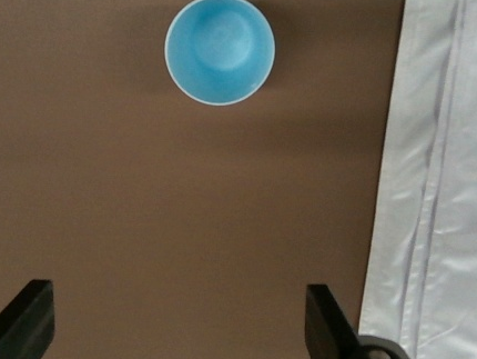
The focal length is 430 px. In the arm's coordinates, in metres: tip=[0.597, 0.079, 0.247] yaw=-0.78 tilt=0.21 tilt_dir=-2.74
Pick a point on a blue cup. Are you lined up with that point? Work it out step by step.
Blue cup: pixel (220, 45)
Where the gripper would land: (217, 133)
Offset right in the picture ≈ 0.003 m
Offset up in the picture ≈ 0.081 m
Picture right, in the arm's axes = (cos(yaw), sin(yaw)) = (cos(-0.78), sin(-0.78)) = (0.711, -0.703)
Picture up, in the arm's axes = (-sin(yaw), cos(yaw)) = (0.703, 0.711)
Move = offset right · picture right + offset up · picture up = 0.003 · (0.711, -0.703) + 0.081 · (0.703, 0.711) = (0.059, 0.055) m
Target = tip + move = (0.597, 0.079) + (0.059, 0.055) = (0.656, 0.134) m
Length of the move = √(0.059² + 0.055²) = 0.081 m
Lined up (within 0.02 m)? 0.081 ≥ 0.02, so no
